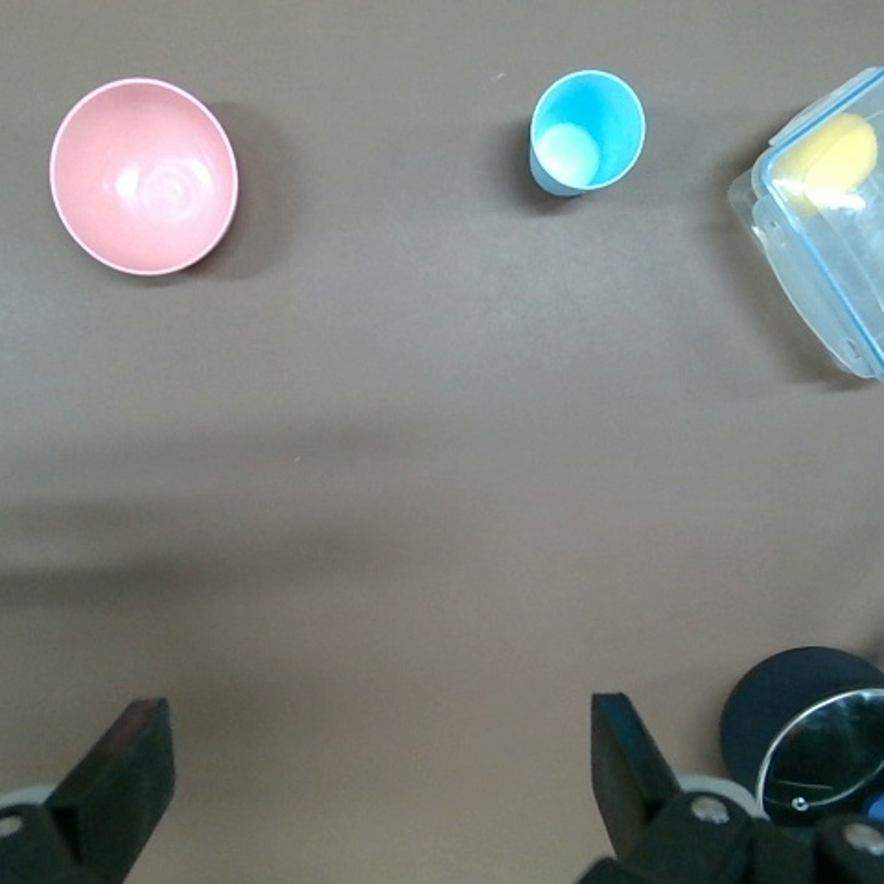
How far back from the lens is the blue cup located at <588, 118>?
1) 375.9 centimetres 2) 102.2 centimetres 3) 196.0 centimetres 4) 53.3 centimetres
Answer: 4
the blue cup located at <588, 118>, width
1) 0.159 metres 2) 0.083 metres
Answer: 2
